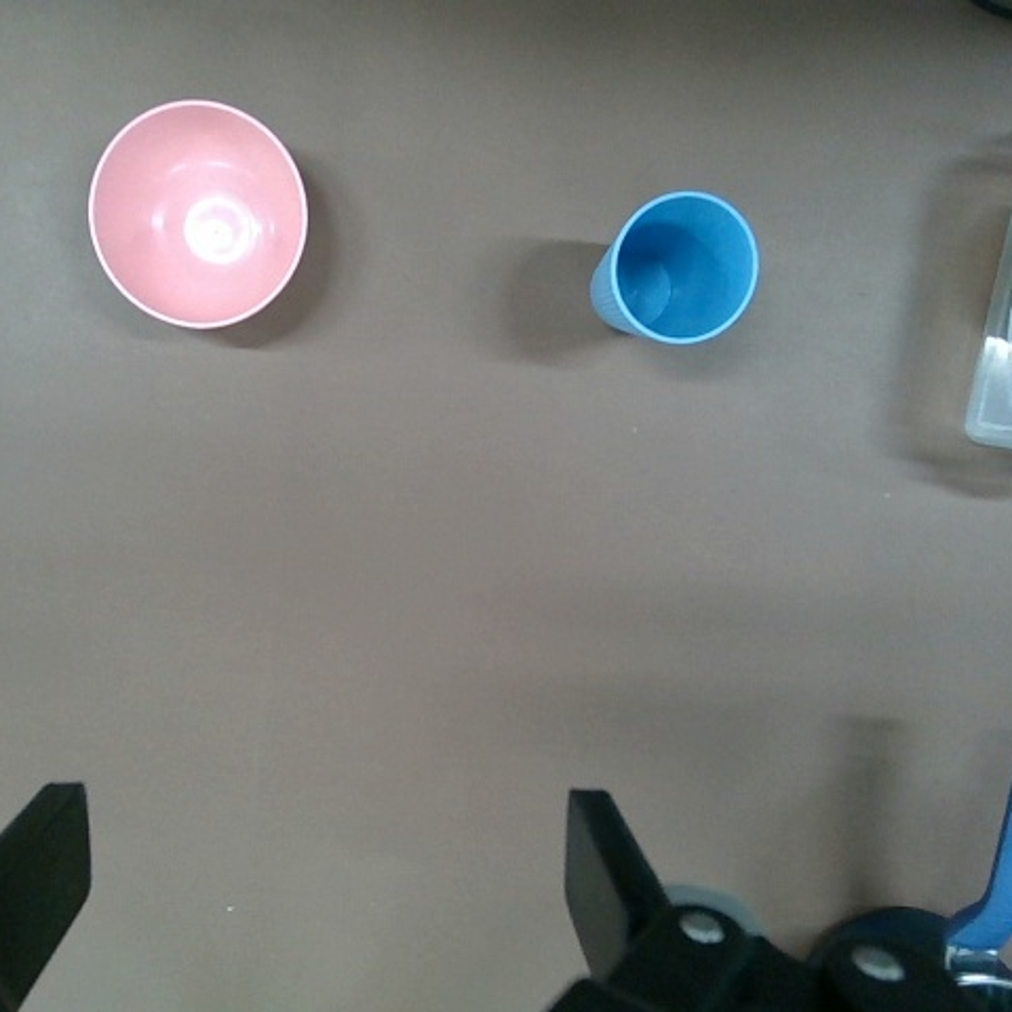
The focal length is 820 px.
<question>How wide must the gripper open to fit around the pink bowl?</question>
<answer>~0.135 m.</answer>
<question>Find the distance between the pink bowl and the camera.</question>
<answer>~0.541 m.</answer>
